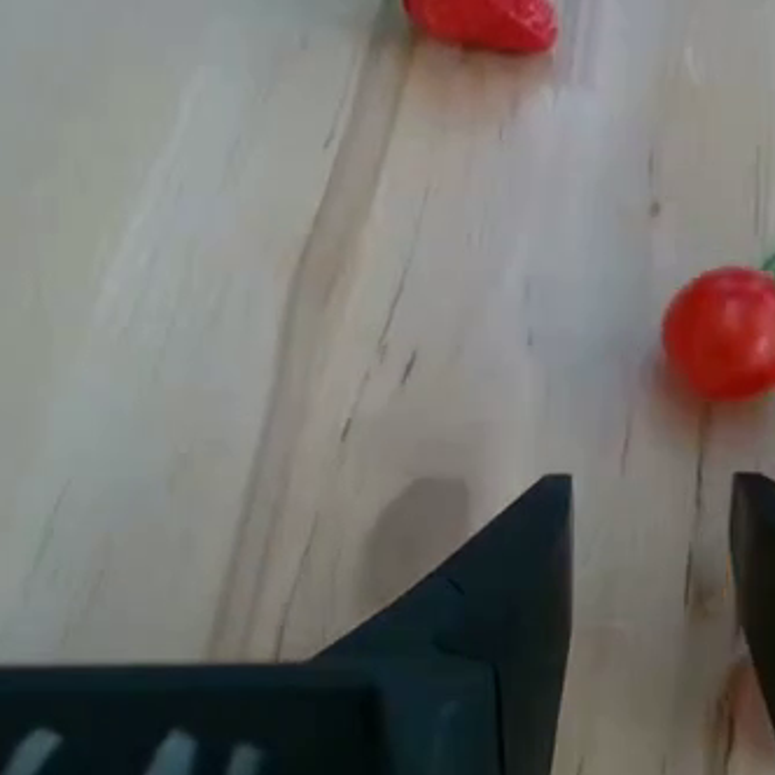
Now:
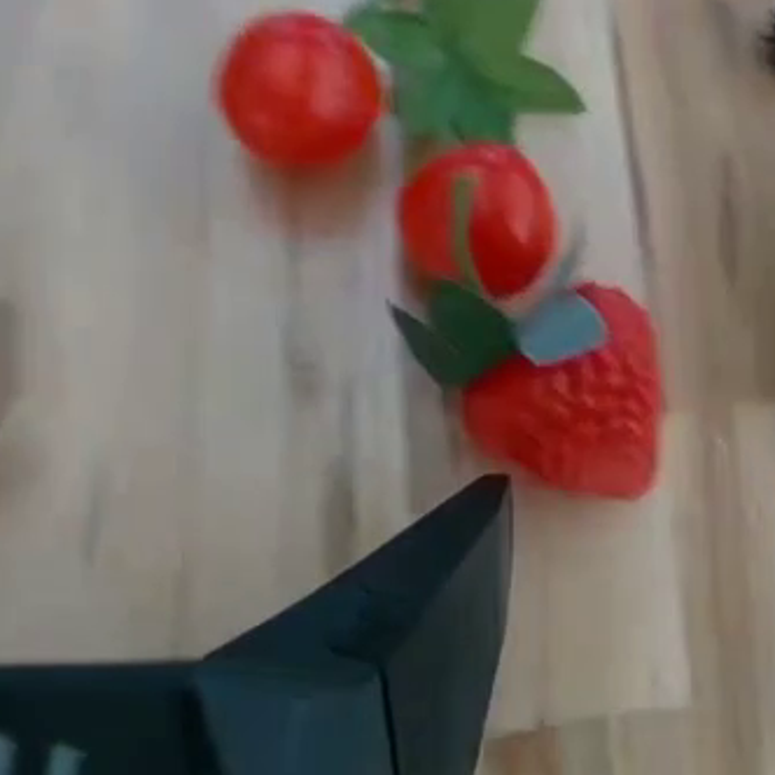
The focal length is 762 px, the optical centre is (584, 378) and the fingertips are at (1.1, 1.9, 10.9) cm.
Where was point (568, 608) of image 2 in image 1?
out of view
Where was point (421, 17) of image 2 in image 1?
out of view
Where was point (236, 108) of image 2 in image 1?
[683, 347]
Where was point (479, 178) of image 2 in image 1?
out of view
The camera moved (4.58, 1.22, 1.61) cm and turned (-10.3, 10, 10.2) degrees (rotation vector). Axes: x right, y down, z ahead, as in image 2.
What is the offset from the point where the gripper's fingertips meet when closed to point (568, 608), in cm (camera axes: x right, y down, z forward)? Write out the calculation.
In image 1: out of view, so can't triangulate
Estimated depth ≈ 12.6 cm
Right of the camera = (x − centre x) × depth / focal length = (568 − 584) × 12.6 / 762 = -0.3 cm
Down from the camera = (y − centre y) × depth / focal length = (608 − 378) × 12.6 / 762 = 3.8 cm
From the fingertips = (right, down, depth) − fingertips = (-0.3, 3.8, 12.6) − (1.1, 1.9, 10.9) = (-1.4, 1.9, 1.7) cm
Would the fingertips close on that exact spot? no
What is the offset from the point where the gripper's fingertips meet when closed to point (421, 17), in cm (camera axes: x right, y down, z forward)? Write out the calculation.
In image 1: out of view, so can't triangulate
Estimated depth ≈ 14.0 cm
Right of the camera = (x − centre x) × depth / focal length = (421 − 584) × 14.0 / 762 = -3.0 cm
Down from the camera = (y − centre y) × depth / focal length = (17 − 378) × 14.0 / 762 = -6.6 cm
From the fingertips = (right, down, depth) − fingertips = (-3.0, -6.6, 14.0) − (1.1, 1.9, 10.9) = (-4.1, -8.5, 3.1) cm
Would the fingertips close on that exact spot? no
